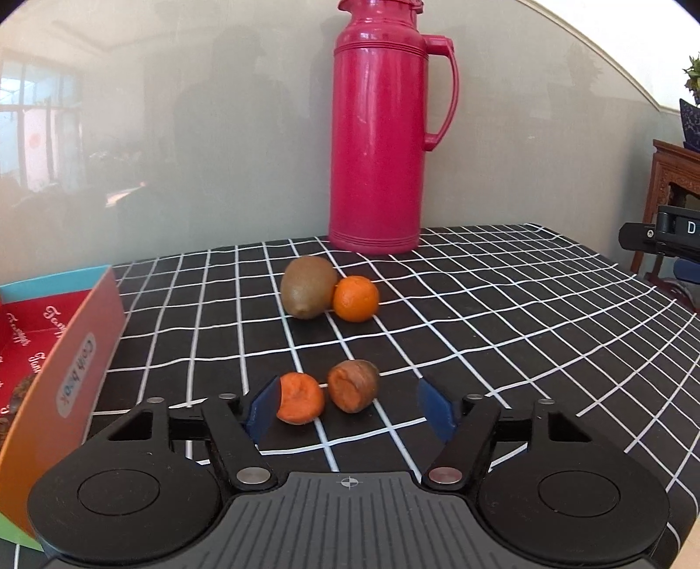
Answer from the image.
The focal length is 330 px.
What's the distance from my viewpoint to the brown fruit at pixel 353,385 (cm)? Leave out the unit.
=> 17.6
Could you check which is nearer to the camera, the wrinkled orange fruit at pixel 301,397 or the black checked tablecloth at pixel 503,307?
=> wrinkled orange fruit
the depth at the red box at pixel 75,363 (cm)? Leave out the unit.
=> 15.0
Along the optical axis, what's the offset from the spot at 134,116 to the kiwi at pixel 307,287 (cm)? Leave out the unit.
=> -7.3
